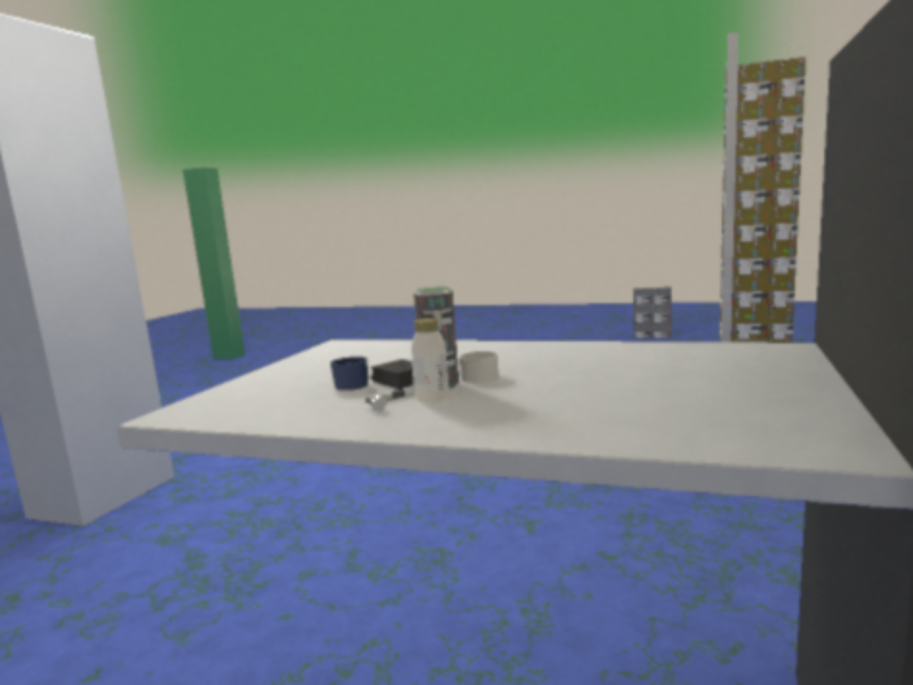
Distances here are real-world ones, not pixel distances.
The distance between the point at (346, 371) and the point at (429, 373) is 14.2 cm.
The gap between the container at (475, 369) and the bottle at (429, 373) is 5.2 cm.
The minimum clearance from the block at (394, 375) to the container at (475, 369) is 4.2 cm.
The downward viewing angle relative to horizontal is 12°.
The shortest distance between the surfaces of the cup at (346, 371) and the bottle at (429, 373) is 9.6 cm.
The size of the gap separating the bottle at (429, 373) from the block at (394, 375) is 4.4 cm.
